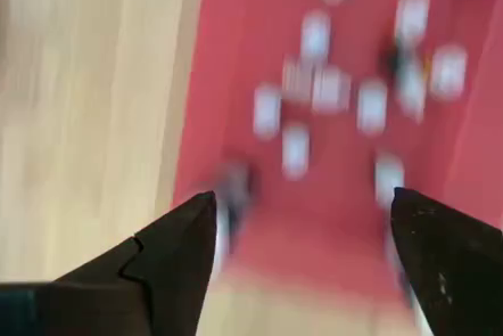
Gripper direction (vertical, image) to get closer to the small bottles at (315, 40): up.
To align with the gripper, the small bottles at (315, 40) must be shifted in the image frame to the left.
